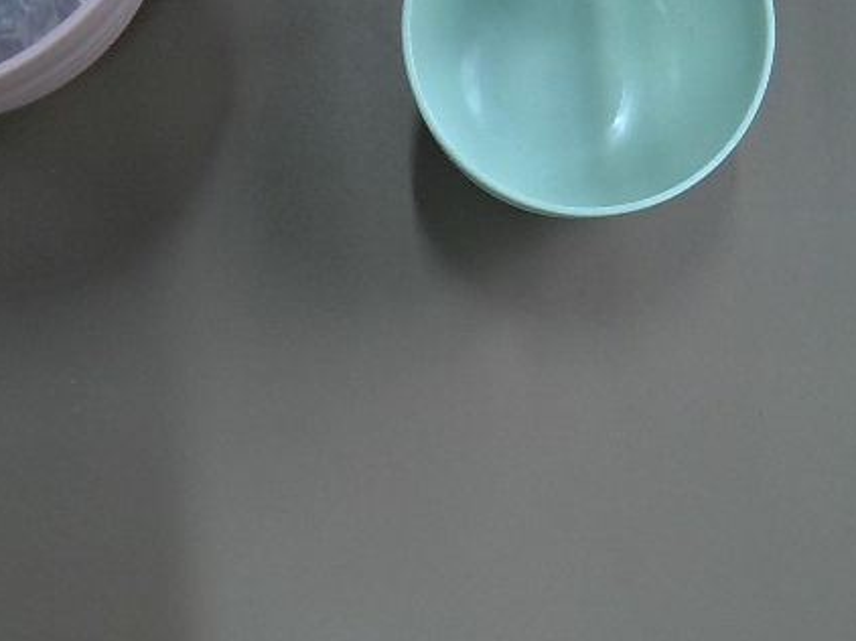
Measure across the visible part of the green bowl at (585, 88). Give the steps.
Real span: about 12.8 cm
Edge pixels: (412, 89), (765, 89)
Apparent span = 765 - 412 = 353 px
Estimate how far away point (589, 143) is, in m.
0.39
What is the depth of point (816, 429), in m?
0.40
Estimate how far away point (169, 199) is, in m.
0.39
